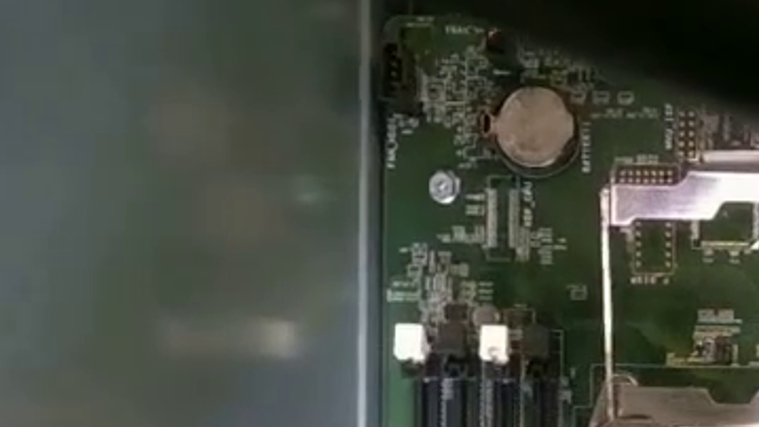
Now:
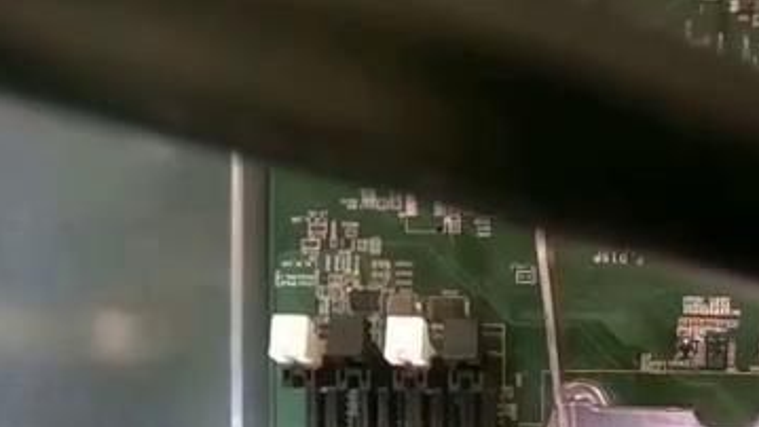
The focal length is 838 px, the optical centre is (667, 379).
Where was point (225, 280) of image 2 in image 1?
[354, 297]
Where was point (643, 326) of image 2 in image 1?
[668, 332]
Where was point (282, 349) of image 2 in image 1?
[403, 349]
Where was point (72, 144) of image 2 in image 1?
[279, 207]
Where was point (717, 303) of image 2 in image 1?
[724, 314]
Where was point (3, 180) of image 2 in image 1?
[249, 236]
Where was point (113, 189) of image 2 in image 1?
[297, 235]
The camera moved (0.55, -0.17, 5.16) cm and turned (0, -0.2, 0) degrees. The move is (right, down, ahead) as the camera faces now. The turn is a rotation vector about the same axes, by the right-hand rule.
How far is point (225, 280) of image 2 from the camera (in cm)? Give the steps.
Match in image 1: (354, 297)
Lens distortion: small
Without the rotation = (354, 297) rotated by (0, 0.2, 0) degrees = (357, 297)
Shift in x = 357 - 225 = 132 px
Pixels from centre = 357 - 667 = -310 px
Depth = (focal length * move right - pixels from centre * move ahead) / shift = (838 * 0.55 - (-310) * 5.16) / 132 = (460.9 - (-1599.6)) / 132 = 2060.5 / 132 = 15.6 cm
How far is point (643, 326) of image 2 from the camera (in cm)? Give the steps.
Match in image 1: (668, 332)
Lens distortion: small
Without the rotation = (668, 332) rotated by (0, 0.2, 0) degrees = (671, 332)
Shift in x = 671 - 643 = 28 px
Pixels from centre = 671 - 667 = 4 px
Depth = (focal length * move right - pixels from centre * move ahead) / shift = (838 * 0.55 - 4 * 5.16) / 28 = (460.9 - 20.64) / 28 = 440.26 / 28 = 15.7 cm
